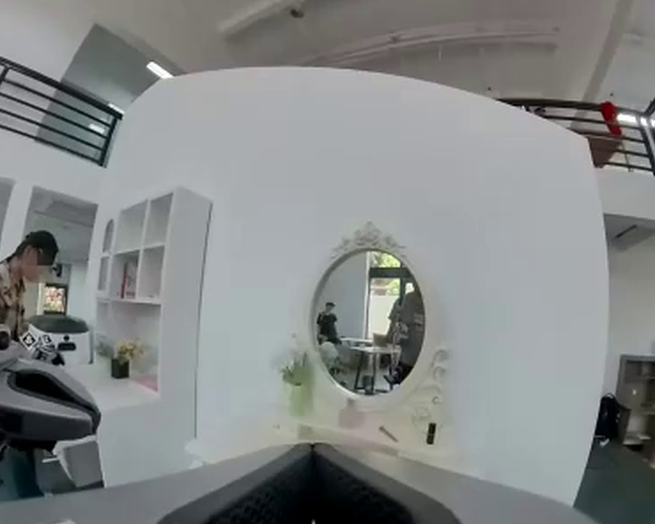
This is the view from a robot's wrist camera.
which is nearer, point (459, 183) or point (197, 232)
point (459, 183)
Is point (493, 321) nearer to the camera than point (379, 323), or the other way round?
point (493, 321)
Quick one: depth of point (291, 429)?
89.9 centimeters
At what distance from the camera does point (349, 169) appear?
119.6 centimeters
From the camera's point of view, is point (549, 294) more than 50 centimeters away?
yes
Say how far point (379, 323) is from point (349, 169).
68.4 centimeters
